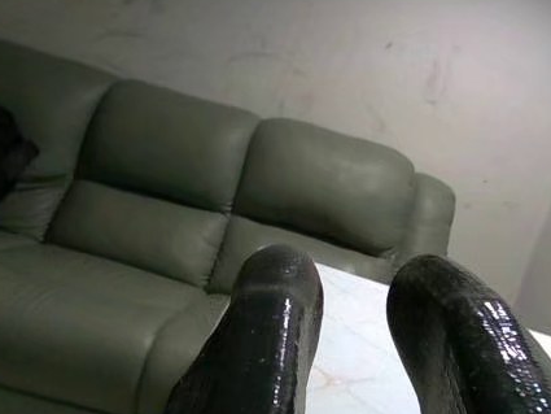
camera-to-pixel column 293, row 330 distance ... 7.1cm
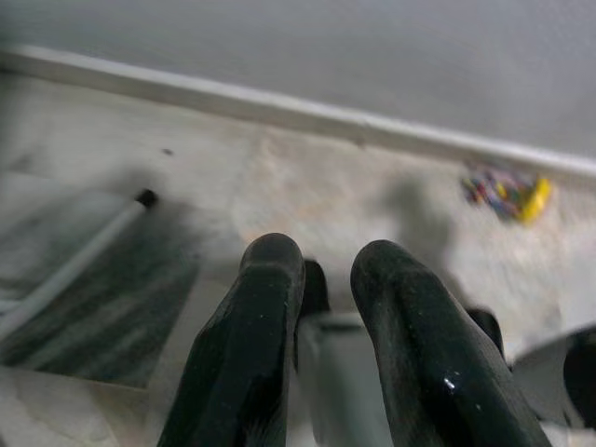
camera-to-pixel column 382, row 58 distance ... 45.0cm
